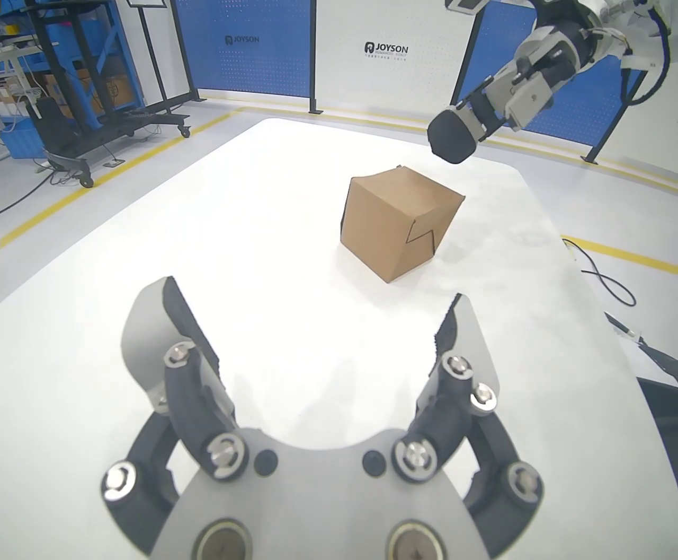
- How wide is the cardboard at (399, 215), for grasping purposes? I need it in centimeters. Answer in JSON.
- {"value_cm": 11.2}
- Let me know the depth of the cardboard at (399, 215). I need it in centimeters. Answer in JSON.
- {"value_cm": 22.0}
